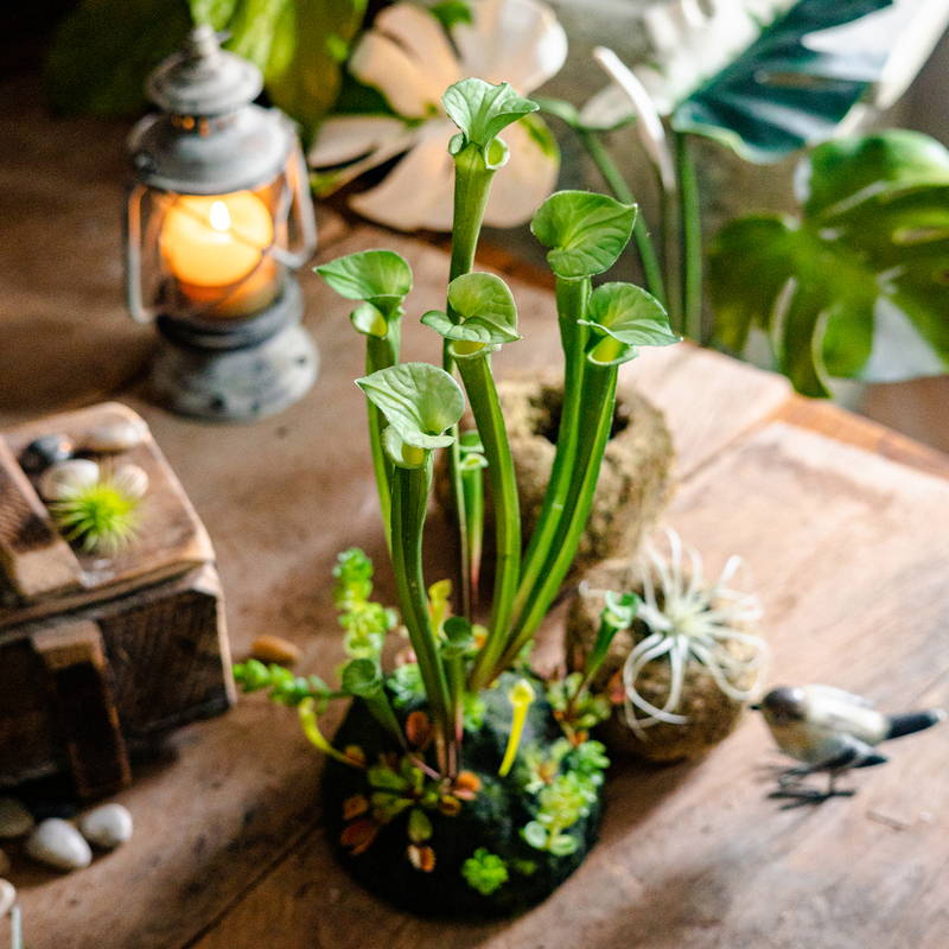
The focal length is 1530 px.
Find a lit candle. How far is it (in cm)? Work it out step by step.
Pixel: (221, 252)
Edge pixels: (192, 195), (250, 313)
Size in pixels = √((250 - 192)² + (313 - 195)²) = 131 px
True size ≈ 7.7 cm
Depth = focal length · true size / size in pixels = 1530 · 7.7 / 131 = 89.9 cm
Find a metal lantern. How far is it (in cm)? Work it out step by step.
Pixel: (218, 240)
Edge pixels: (201, 26), (236, 418)
Size in pixels = √((236 - 201)² + (418 - 26)²) = 394 px
True size ≈ 23.0 cm
Depth = focal length · true size / size in pixels = 1530 · 23.0 / 394 = 89.3 cm
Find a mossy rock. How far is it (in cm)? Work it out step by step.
Pixel: (460, 827)
Edge pixels: (325, 810), (598, 827)
Size in pixels = √((598 - 325)² + (827 - 810)²) = 274 px
True size ≈ 12.3 cm
Depth = focal length · true size / size in pixels = 1530 · 12.3 / 274 = 68.7 cm
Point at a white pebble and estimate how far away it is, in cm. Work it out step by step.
Pixel: (58, 845)
Edge pixels: (30, 834), (91, 859)
Size in pixels = √((91 - 30)² + (859 - 834)²) = 66 px
True size ≈ 3.0 cm
Depth = focal length · true size / size in pixels = 1530 · 3.0 / 66 = 69.5 cm
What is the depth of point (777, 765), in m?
0.745
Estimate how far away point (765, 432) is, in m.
0.898
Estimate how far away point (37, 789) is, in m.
0.729
